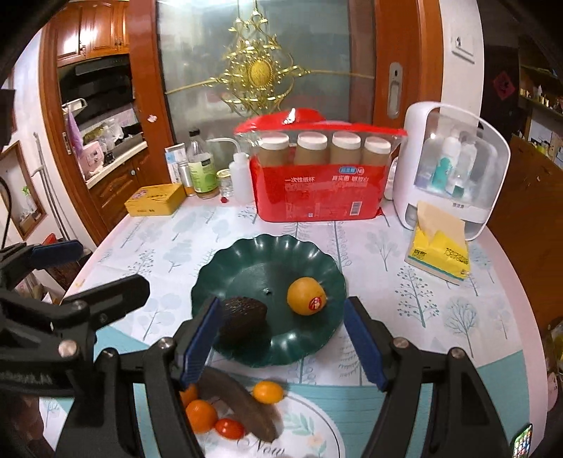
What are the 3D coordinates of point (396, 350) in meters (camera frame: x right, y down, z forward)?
(0.045, 0.043, 0.069)

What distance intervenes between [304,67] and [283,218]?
1.310 ft

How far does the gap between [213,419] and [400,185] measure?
54.7 cm

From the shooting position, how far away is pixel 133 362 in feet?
0.202

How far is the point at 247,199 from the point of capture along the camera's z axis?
542mm

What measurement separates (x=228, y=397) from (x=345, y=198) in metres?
0.402

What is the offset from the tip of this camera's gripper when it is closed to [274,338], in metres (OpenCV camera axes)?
(-0.012, 0.098, 0.153)

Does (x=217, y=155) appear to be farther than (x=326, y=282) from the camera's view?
Yes

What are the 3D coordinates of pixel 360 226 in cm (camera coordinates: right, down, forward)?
(17.4, -3.6, 46.0)

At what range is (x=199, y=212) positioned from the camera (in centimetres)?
53.1

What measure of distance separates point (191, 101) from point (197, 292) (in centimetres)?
54.3

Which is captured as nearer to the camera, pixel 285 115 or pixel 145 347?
pixel 145 347

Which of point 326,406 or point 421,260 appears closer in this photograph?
point 326,406

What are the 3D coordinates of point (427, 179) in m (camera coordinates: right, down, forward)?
(0.319, -0.138, 0.382)

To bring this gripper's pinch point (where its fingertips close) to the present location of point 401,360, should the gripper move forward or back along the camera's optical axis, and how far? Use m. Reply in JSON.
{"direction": "back", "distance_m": 0.066}

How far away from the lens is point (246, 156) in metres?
0.489

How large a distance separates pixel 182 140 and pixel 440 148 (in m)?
0.735

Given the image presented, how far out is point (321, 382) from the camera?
0.234 meters

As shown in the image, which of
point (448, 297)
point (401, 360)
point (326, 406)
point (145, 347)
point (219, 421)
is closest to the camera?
point (401, 360)

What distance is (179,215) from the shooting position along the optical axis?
0.529 m

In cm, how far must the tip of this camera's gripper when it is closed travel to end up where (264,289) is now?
21.9

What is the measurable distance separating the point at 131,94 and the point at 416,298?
2.643 metres

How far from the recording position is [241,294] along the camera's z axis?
338 millimetres

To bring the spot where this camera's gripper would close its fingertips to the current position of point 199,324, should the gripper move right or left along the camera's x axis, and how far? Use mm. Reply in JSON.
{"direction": "left", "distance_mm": 38}

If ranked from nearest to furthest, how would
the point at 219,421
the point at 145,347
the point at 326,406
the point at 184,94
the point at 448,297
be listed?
1. the point at 219,421
2. the point at 326,406
3. the point at 145,347
4. the point at 448,297
5. the point at 184,94

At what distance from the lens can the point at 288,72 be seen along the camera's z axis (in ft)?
1.382

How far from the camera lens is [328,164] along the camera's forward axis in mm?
367
